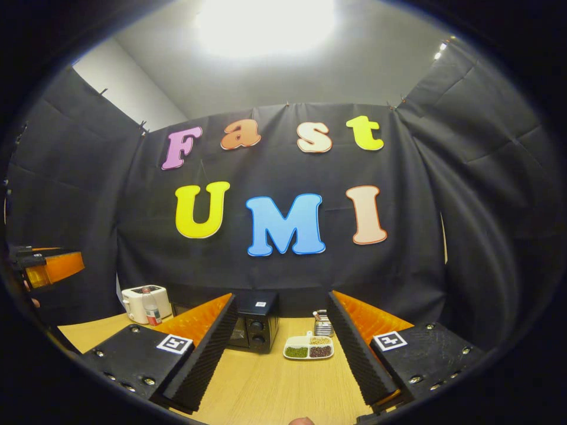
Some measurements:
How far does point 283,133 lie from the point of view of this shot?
38.3 in
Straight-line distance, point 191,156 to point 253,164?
16.6 in
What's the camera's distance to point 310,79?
76.7 in
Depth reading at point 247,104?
95.1 in
